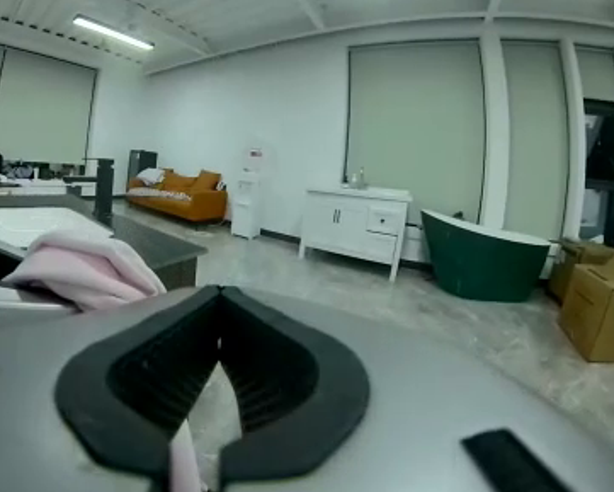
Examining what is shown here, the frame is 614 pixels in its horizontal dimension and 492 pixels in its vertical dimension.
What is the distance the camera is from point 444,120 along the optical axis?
2.580m

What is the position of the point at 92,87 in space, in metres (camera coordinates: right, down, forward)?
(-3.699, -2.636, 2.861)

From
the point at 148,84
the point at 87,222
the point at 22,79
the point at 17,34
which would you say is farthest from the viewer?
the point at 148,84

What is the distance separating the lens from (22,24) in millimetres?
1232

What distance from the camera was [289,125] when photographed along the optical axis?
3.048m

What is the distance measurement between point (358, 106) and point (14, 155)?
17.315ft

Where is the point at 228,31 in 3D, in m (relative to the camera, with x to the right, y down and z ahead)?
(-0.903, -2.869, 2.571)

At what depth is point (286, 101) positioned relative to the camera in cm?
298.1

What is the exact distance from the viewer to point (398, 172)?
287.9cm

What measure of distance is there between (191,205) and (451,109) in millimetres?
3270

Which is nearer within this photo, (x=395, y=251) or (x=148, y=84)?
(x=395, y=251)

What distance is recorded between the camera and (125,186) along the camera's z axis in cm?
408.3

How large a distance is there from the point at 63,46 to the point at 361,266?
5492 millimetres

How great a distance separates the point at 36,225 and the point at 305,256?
8.526 ft

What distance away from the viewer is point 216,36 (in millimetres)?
2666

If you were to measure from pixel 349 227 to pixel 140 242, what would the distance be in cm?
224.4

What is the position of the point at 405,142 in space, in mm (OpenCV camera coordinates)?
(1146, -1075, 2771)

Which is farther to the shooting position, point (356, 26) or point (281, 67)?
point (281, 67)

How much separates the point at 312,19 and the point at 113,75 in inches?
149.44

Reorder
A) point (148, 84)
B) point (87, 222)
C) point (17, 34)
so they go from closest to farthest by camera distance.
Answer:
point (87, 222) → point (17, 34) → point (148, 84)

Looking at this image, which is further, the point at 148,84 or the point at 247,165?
the point at 148,84

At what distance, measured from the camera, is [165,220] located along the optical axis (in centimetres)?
334.5

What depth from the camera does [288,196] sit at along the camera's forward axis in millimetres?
3277
